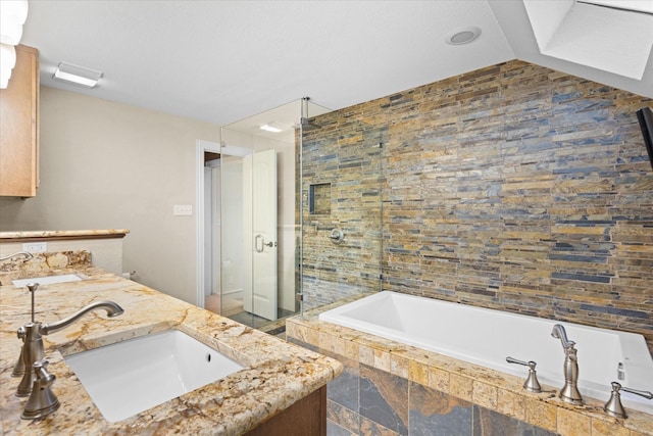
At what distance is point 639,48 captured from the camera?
4.14 feet

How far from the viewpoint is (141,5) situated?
169 centimetres

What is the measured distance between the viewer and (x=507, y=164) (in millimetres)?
2314

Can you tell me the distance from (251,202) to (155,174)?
106cm

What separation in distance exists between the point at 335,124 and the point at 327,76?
603 mm

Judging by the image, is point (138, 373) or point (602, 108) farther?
point (602, 108)

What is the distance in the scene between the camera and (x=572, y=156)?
2.07m

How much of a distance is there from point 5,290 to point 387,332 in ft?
6.44

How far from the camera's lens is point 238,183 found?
339 cm

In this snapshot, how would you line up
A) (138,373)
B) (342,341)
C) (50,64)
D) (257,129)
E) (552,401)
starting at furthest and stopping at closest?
(257,129) > (50,64) > (342,341) > (552,401) > (138,373)

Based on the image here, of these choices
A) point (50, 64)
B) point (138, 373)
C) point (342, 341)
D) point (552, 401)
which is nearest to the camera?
point (138, 373)

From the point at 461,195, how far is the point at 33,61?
10.4ft

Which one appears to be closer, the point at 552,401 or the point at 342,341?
the point at 552,401

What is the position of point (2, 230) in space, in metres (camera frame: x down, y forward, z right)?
(0.10, 2.53, -2.56)

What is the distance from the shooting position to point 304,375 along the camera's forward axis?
0.72 metres

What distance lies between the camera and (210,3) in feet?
5.49

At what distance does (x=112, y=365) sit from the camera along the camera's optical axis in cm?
97

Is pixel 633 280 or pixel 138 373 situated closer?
pixel 138 373

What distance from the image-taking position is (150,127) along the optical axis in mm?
3314

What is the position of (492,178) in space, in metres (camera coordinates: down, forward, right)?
(-0.30, 2.37, 1.23)

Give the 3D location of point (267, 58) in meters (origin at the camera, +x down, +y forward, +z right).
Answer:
(-1.11, 2.23, -0.41)

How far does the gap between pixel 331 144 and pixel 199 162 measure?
5.44ft

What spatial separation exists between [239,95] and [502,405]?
291cm
